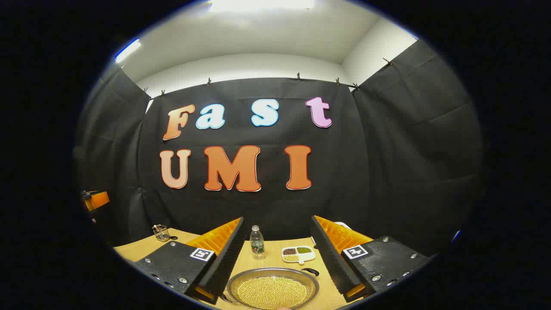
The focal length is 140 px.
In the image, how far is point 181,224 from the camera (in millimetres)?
700

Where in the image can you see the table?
[138, 247]

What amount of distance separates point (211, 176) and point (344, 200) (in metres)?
0.872

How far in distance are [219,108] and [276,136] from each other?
0.502m

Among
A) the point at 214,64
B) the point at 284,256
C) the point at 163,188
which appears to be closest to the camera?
the point at 284,256

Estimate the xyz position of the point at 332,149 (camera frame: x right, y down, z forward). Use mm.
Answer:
(380, -70, 887)

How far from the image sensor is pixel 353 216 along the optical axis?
2.545ft

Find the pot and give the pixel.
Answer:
[273, 290]

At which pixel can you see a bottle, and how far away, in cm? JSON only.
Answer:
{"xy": [256, 242], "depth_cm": 47.5}

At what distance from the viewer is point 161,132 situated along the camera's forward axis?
31.54 inches

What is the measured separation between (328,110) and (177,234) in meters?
1.453

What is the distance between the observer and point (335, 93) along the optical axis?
102.4 centimetres

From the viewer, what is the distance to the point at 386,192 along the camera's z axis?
2.203ft

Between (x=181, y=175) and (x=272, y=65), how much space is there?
154.9cm

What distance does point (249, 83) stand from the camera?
3.329ft

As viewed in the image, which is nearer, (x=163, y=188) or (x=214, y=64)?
(x=163, y=188)

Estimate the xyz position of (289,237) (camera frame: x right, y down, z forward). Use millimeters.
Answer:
(82, 591, 771)

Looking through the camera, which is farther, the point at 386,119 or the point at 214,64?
the point at 214,64

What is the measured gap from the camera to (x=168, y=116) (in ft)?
2.795

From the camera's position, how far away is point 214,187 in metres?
0.758

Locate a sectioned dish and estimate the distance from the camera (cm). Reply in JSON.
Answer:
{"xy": [298, 254], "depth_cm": 47.9}
